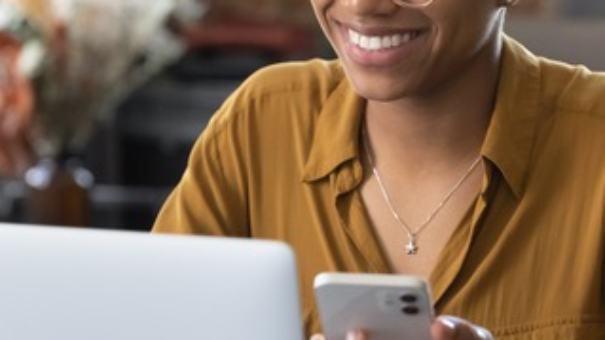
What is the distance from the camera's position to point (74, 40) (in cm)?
413

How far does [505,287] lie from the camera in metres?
1.93

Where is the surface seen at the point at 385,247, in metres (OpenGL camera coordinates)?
(0.08, -0.08, -2.00)

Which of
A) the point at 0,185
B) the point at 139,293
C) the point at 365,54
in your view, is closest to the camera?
the point at 139,293

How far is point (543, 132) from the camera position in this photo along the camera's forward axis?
1.98 meters

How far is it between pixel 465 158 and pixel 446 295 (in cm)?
15

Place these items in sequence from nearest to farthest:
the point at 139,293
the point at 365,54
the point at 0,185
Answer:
the point at 139,293 → the point at 365,54 → the point at 0,185

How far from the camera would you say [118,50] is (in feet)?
13.7

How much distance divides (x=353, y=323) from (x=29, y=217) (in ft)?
9.11

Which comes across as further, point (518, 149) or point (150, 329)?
point (518, 149)

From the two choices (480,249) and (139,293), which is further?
(480,249)

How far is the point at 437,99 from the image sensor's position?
6.55 feet

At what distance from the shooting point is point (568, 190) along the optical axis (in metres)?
1.95

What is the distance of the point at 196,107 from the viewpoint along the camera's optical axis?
177 inches

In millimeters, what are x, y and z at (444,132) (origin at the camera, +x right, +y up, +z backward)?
(141, 37, -2005)

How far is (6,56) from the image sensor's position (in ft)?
13.6

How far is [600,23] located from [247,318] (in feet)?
8.98

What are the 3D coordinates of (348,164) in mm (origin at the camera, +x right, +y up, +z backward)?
(45, 6, -2016)

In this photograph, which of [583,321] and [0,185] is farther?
[0,185]

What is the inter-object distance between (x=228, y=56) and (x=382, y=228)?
8.62 feet

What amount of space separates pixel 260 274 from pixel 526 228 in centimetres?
66

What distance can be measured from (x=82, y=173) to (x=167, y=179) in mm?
420

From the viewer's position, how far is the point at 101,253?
139cm
